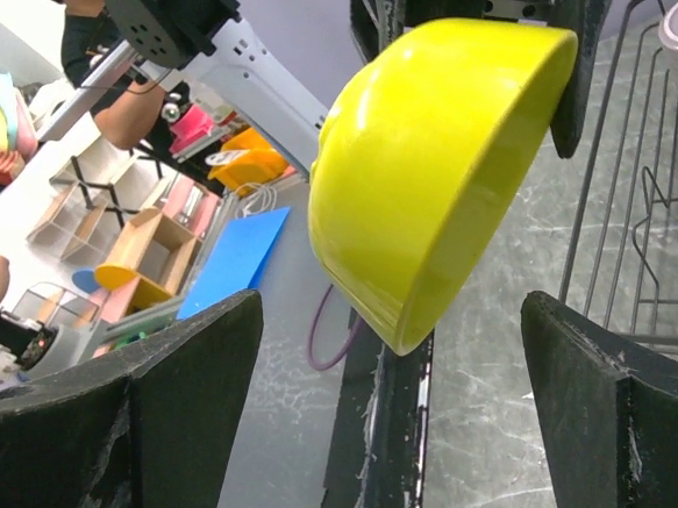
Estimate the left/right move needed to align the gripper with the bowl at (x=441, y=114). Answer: It's 1.3cm right.
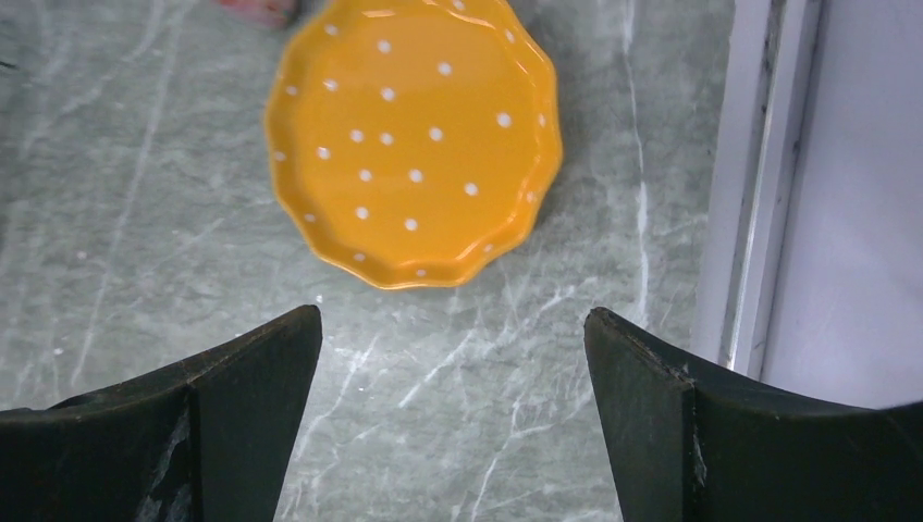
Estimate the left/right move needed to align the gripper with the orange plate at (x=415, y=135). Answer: It's 3.1cm left.
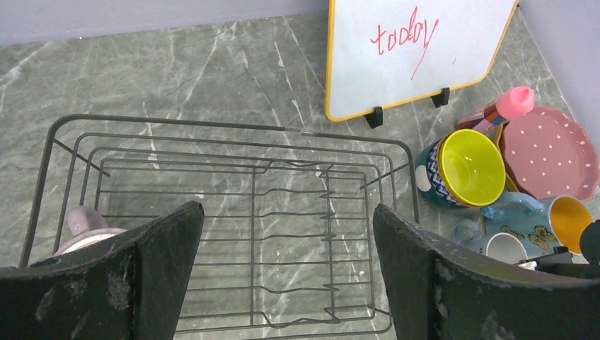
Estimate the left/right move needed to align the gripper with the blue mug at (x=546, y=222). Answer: It's 34.8cm right.
